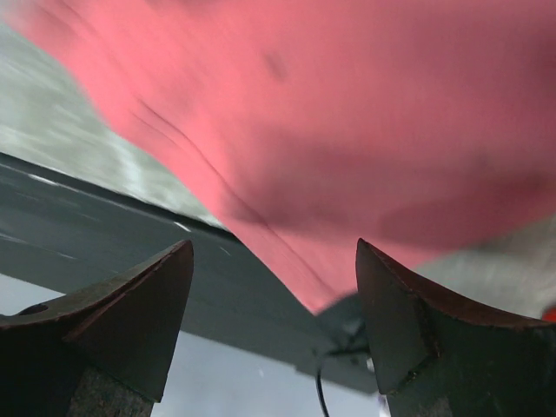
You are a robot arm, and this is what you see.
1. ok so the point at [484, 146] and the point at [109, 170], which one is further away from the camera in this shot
The point at [109, 170]
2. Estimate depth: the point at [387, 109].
12.5 cm
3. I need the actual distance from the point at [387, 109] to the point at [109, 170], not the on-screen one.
13.8 cm
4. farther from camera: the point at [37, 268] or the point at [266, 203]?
The point at [37, 268]
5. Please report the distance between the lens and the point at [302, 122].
13.5 cm
